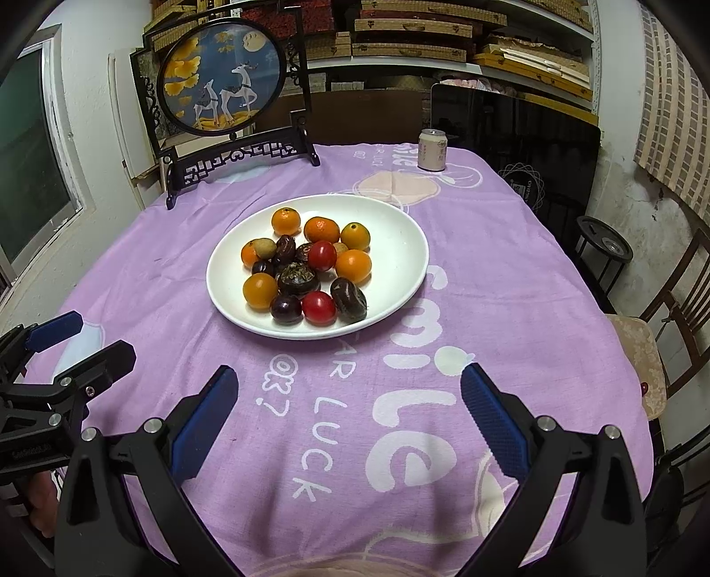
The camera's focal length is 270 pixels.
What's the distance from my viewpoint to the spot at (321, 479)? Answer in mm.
161 mm
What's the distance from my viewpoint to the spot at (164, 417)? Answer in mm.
184 mm
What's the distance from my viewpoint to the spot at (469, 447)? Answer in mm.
168 mm
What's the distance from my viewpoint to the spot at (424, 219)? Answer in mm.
388 mm
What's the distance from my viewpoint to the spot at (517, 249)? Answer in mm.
326 mm
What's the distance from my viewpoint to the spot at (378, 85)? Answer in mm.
1035 mm
